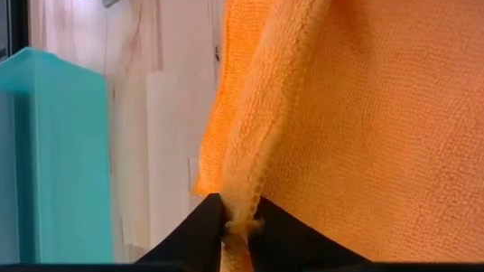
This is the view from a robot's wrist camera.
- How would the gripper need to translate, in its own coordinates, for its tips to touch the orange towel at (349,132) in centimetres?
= 5.9 to the right, 1.8 up, 3.8 forward
